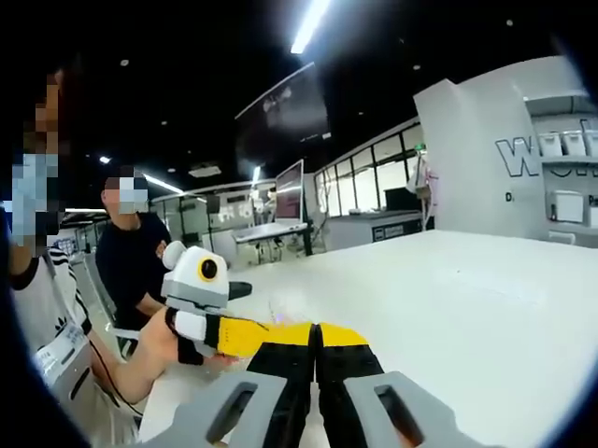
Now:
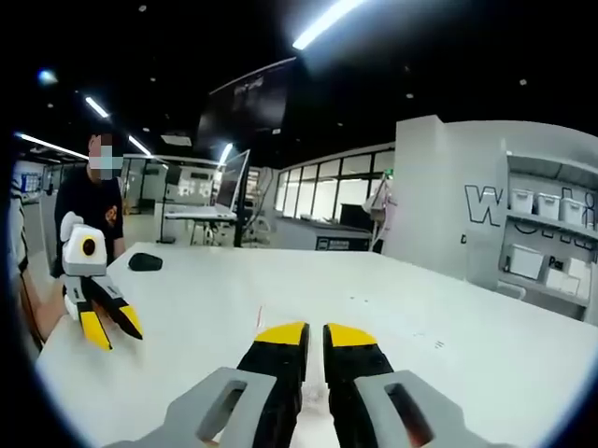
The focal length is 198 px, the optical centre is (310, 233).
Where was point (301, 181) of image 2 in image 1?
[338, 178]
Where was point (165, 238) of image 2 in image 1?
hidden
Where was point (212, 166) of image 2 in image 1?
[246, 187]
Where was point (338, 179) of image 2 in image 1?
[374, 167]
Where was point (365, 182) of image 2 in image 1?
[401, 163]
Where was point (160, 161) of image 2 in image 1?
[193, 196]
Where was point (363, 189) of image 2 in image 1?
[401, 171]
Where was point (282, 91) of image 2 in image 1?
[315, 95]
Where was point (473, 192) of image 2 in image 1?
[505, 147]
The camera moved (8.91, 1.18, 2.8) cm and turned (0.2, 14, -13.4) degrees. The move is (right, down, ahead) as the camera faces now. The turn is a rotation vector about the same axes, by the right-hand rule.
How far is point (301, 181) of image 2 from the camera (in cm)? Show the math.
Same point in image 1: (338, 178)
Lens distortion: small
Corrected for the turn = (338, 178) rotated by (-0.2, -14, 13.4) degrees = (302, 182)
Parallax in x = 302 - 301 = 1 px, too small to triangulate
Estimated depth ≈ 570.9 cm
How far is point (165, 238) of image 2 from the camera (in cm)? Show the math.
Same point in image 1: hidden, so can't triangulate
Estimated depth ≈ 321.6 cm
